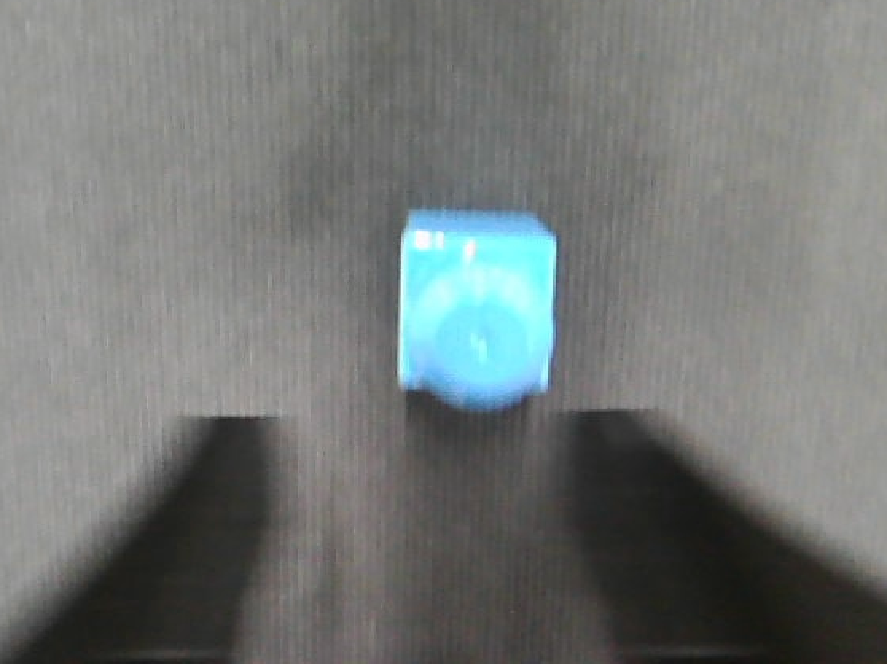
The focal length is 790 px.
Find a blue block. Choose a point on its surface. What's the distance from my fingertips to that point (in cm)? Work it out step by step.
Where the fingertips would meet: at (417, 452), depth: about 12.0 cm
Blue block: at (476, 269), depth: about 15.1 cm
Forward = object depth - fingertip depth = 15.1 - 12.0 = 3.1 cm
Right of the fingertips: about 1.1 cm
Down from the fingertips: about -2.7 cm
Distance = sqrt(forward^2 + right^2 + down^2) = sqrt(3.1^2 + 1.1^2 + (-2.7)^2) = 4.3 cm
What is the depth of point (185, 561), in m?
0.083
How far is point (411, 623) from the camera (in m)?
0.213
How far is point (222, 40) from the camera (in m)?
0.181
